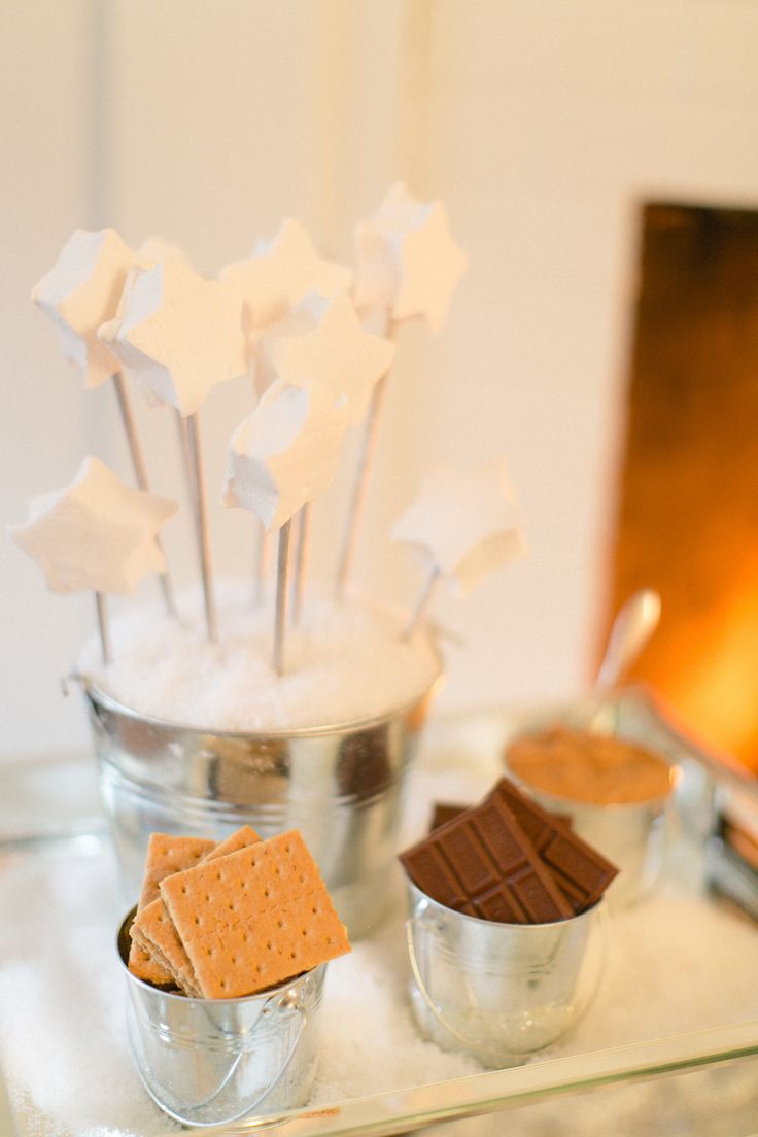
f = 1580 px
How far from the camera would you say the dark chocolate piece near (486, 869) is?
26.8 in

What's the range from the camera to the spot at (70, 530)?
27.1 in

At what distance from the camera does the marshmallow star near (96, 532) appear?
27.2 in

Camera-to-metal spoon near (627, 638) range?
35.4 in

